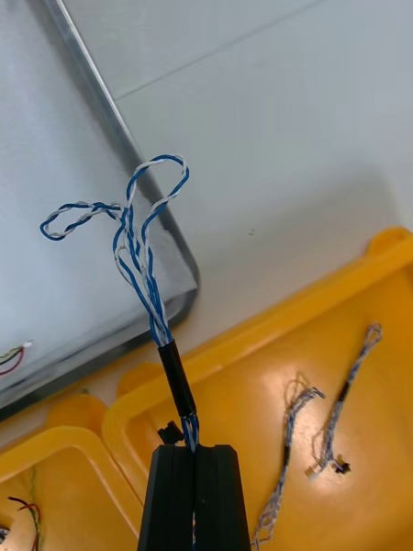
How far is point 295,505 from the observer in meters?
0.338

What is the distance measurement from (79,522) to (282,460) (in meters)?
0.185

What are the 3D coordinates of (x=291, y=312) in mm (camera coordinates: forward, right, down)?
(247, 57, 25)

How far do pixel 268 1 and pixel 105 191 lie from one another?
0.650ft

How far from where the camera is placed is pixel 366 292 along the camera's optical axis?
328 mm

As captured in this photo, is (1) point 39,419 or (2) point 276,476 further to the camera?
(2) point 276,476

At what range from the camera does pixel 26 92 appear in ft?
0.844

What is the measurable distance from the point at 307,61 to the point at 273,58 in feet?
0.096

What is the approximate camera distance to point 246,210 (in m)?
0.302

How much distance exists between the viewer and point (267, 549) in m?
0.338

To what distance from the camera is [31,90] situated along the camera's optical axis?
0.846 feet

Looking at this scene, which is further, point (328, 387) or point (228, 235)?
point (328, 387)

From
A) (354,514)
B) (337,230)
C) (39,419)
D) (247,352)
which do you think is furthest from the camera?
(354,514)

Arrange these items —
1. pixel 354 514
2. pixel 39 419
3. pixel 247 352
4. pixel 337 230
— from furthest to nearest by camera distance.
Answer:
1. pixel 354 514
2. pixel 337 230
3. pixel 39 419
4. pixel 247 352

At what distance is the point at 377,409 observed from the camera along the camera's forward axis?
1.126 feet

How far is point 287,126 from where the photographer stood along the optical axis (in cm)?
30.1

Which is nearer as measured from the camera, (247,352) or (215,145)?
(247,352)

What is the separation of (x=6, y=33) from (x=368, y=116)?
0.947 ft

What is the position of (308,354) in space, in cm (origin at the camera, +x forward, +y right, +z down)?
(32.4, 9.1, 7.1)

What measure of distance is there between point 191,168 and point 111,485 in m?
0.237

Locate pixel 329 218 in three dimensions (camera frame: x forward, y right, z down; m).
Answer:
(0.316, 0.107, -0.050)

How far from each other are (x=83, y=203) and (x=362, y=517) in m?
0.393

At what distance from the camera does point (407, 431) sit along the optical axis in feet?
1.158
